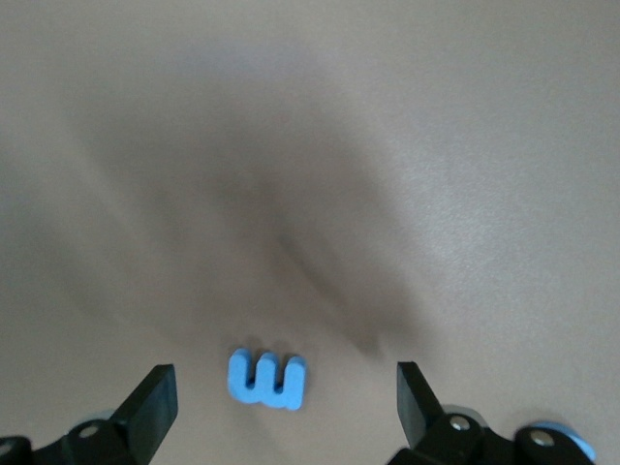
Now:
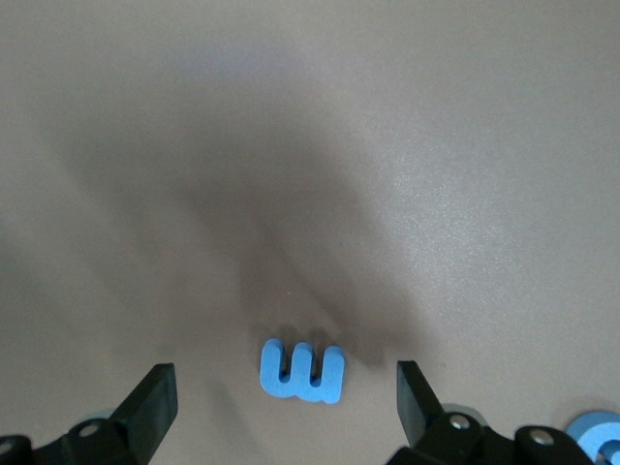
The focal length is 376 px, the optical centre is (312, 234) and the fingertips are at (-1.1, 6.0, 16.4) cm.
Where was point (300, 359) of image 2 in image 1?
[264, 369]
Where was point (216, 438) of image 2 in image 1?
[189, 439]
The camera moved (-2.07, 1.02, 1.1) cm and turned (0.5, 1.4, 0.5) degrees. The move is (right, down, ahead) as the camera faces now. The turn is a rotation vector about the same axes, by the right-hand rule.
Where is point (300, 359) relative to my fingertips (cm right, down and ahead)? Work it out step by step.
Same point in image 1: (264, 369)
Lens distortion: small
With the camera's turn undone = (264, 369) rotated by (-0.5, -1.4, -0.5) degrees = (256, 374)
Disparity in x = 256 - 300 = -44 px
Pixels from centre = 256 - 312 = -56 px
Depth = (focal length · move right - pixels from centre · move ahead) / disparity = (376 · (-2.07) - (-56) · 1.1) / (-44) = (-778.32 - (-61.6)) / (-44) = -716.72 / (-44) = 16.3 cm
Right of the camera = (x - centre x) · depth / focal length = (300 - 312) · 16.3 / 376 = -0.5 cm
Down from the camera = (y - centre y) · depth / focal length = (359 - 234) · 16.3 / 376 = 5.4 cm
Offset = (right, down, depth) - fingertips = (-0.5, 5.4, 16.3) - (-1.1, 6.0, 16.4) = (0.6, -0.6, -0.1) cm
If I closed now, would that point be between the fingertips? yes
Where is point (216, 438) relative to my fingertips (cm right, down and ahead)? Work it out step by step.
Same point in image 1: (189, 439)
Lens distortion: small
With the camera's turn undone = (189, 439) rotated by (-0.5, -1.4, -0.5) degrees = (180, 446)
Disparity in x = 180 - 216 = -36 px
Pixels from centre = 180 - 312 = -132 px
Depth = (focal length · move right - pixels from centre · move ahead) / disparity = (376 · (-2.07) - (-132) · 1.1) / (-36) = (-778.32 - (-145.2)) / (-36) = -633.12 / (-36) = 17.6 cm
Right of the camera ≈ -4.5 cm
Down from the camera ≈ 9.7 cm
Offset = (right, down, depth) - fingertips = (-4.5, 9.7, 17.6) - (-1.1, 6.0, 16.4) = (-3.4, 3.7, 1.2) cm
If I closed now, would that point be between the fingertips? no
